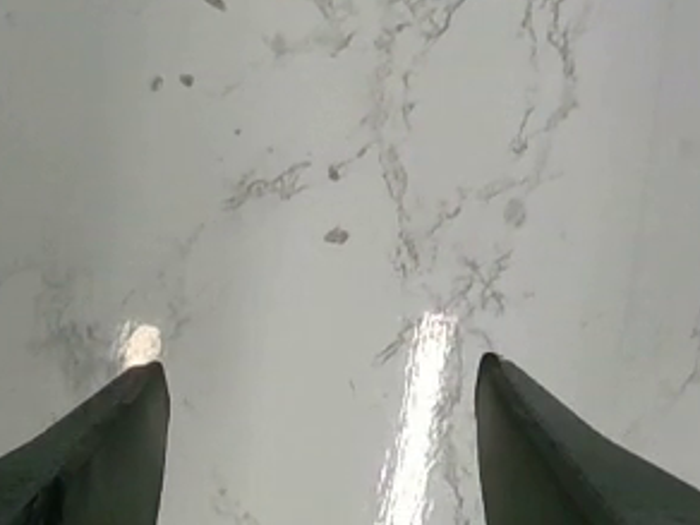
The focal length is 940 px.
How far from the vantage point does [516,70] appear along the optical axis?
428 millimetres

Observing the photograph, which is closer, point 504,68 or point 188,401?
point 188,401

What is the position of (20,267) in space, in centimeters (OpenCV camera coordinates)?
(-11.4, 0.2, 32.0)

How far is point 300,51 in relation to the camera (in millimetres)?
373

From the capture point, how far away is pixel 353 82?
385mm

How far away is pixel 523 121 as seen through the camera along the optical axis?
430 millimetres

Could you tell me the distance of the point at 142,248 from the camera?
1.121 ft

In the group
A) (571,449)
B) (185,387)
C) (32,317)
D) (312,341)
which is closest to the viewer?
(571,449)

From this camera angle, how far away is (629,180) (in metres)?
0.46

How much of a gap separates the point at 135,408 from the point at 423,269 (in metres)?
0.29

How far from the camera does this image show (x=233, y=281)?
0.36m

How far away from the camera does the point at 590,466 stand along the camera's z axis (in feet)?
0.33

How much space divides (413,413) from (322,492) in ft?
0.17

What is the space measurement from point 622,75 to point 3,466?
41.5cm

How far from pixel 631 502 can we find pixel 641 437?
1.329 ft

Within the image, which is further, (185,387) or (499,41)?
(499,41)

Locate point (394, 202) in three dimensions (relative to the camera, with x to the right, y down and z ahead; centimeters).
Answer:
(1.8, -2.5, 39.6)

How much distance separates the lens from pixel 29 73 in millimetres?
320

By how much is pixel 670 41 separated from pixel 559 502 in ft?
1.41

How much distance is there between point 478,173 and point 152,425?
30.1 centimetres

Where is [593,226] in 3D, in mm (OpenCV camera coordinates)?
(116, -17, 452)

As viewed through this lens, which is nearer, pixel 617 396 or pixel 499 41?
pixel 499 41

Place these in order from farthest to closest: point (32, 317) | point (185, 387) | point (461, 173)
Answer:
point (461, 173)
point (185, 387)
point (32, 317)
